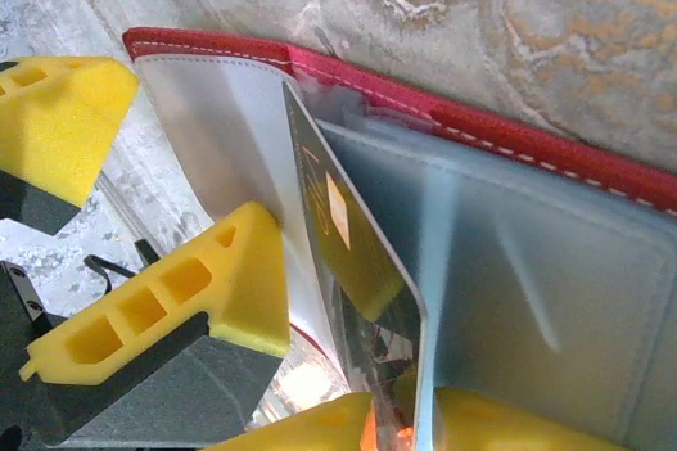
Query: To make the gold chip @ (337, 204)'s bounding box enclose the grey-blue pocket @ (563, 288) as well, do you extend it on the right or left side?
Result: right
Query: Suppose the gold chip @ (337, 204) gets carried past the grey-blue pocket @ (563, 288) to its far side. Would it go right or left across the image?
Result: right
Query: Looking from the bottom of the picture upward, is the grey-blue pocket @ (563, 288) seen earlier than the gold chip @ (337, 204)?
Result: yes
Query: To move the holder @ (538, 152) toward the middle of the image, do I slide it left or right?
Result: left
